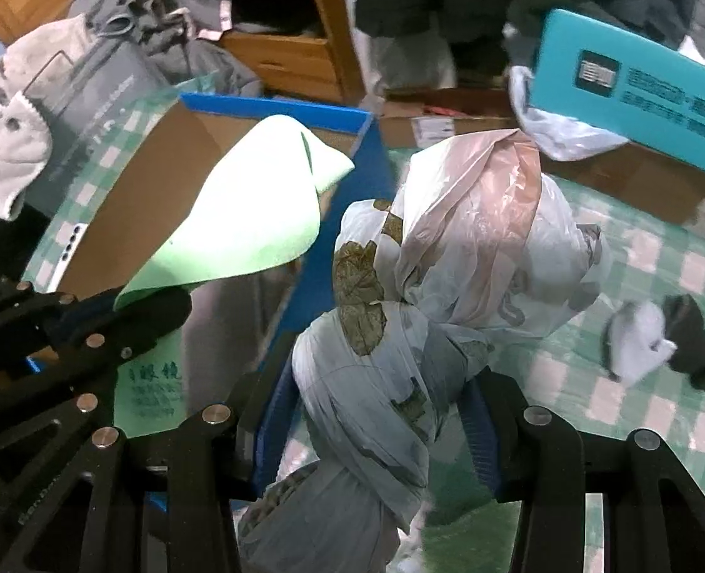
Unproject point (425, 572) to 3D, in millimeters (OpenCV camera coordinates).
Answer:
(50, 219, 230)

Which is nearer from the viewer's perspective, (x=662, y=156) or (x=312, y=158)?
(x=312, y=158)

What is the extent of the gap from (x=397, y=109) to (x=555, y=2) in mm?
475

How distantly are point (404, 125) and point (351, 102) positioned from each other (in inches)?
10.80

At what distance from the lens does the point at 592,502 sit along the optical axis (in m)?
0.23

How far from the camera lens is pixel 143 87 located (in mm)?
548

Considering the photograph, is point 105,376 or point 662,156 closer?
point 105,376

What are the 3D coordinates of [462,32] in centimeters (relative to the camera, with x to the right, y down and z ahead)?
(15.3, -35.5, 44.1)

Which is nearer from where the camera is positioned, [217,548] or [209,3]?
[217,548]

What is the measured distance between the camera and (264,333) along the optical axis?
0.31 m

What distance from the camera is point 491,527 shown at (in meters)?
0.24

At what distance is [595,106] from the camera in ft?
1.19

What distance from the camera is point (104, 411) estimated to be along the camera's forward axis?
9.4 cm

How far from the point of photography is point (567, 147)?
0.41m

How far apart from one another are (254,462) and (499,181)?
0.295 ft

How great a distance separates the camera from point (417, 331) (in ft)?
0.30

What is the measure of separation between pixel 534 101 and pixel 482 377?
445mm

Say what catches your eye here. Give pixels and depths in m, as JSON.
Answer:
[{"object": "black sock", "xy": [694, 340], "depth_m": 0.216}, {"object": "white sock", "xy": [637, 340], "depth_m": 0.229}]
